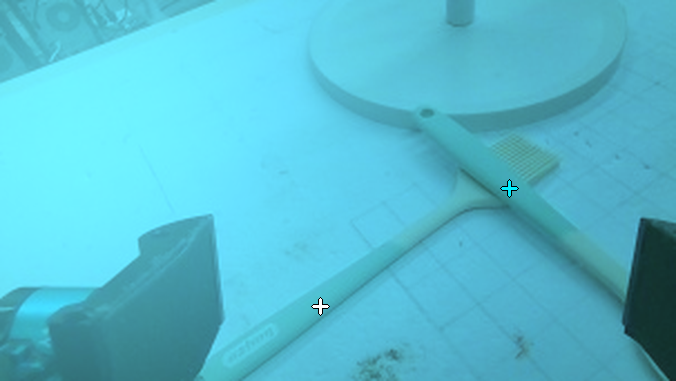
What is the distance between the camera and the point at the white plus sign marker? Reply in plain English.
Somewhere near 20.1 cm.

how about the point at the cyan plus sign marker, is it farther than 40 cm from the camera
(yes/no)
No

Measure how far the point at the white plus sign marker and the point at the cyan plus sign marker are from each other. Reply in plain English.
Around 10.0 cm.

